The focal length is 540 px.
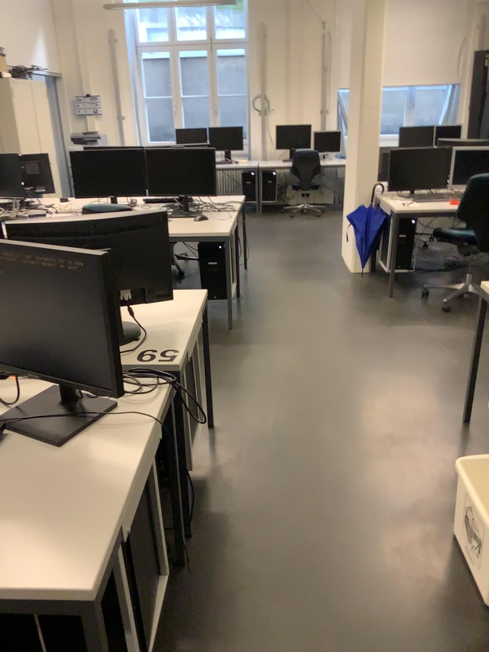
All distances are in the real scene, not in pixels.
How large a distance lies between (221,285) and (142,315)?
199 centimetres

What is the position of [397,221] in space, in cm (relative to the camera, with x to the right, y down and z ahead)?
(132, -84, 464)

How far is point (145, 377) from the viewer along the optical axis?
5.61ft

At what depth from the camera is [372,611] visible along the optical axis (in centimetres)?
172

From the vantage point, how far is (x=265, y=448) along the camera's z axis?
101 inches

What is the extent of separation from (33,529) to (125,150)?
12.0ft

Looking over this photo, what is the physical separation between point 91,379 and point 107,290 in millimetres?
235

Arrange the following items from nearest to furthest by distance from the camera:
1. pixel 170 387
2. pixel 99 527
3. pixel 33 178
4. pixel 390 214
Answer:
pixel 99 527 → pixel 170 387 → pixel 33 178 → pixel 390 214

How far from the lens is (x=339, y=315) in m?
4.17

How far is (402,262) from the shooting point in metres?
4.73

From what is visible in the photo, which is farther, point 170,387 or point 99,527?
point 170,387

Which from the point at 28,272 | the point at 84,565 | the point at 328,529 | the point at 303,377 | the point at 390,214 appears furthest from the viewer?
the point at 390,214

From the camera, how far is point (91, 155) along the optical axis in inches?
166

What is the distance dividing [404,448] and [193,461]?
986 millimetres

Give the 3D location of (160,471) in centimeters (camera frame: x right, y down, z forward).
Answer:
(-27, 50, 176)

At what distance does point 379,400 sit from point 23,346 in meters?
2.06

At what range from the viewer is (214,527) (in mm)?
2088

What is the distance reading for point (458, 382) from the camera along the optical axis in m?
3.09

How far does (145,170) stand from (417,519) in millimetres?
3219

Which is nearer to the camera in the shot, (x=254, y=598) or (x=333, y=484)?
(x=254, y=598)

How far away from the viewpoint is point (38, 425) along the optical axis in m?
1.44

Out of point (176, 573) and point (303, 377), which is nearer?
point (176, 573)

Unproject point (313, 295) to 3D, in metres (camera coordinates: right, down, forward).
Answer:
(0.60, -0.20, 4.65)
